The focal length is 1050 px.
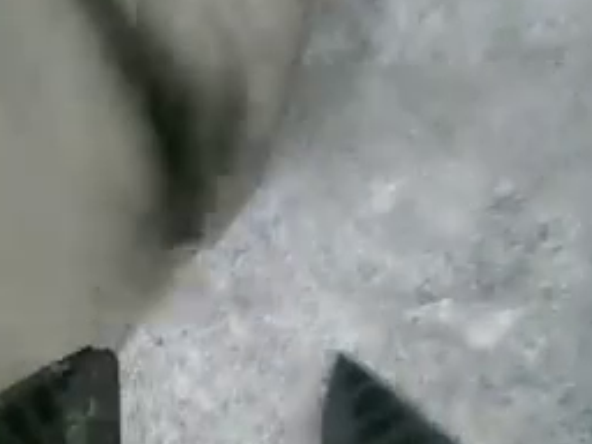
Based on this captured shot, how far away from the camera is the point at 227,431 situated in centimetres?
20.3

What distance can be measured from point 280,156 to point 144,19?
1.30 inches

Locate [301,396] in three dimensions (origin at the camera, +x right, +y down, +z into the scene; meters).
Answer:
(0.001, 0.033, 0.202)

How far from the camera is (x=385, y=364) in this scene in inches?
7.91

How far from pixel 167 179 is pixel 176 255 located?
0.015 meters

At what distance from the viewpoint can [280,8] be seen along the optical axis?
17.1 cm

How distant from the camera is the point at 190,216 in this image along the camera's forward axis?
7.19 inches

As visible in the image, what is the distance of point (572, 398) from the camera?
20.9cm

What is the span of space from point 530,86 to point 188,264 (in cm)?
6.6

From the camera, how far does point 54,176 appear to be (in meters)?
0.172

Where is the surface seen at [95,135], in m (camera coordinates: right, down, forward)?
(-0.033, -0.014, 0.171)

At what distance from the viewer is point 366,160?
7.24 inches

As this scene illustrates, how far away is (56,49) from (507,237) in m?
0.086

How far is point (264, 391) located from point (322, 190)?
0.042 meters

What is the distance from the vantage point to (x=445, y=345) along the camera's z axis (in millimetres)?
201

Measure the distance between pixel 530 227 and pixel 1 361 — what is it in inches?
3.83

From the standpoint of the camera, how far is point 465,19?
0.578 ft

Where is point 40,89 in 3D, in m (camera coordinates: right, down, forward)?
(-0.041, -0.022, 0.167)

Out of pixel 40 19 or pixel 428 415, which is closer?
pixel 40 19
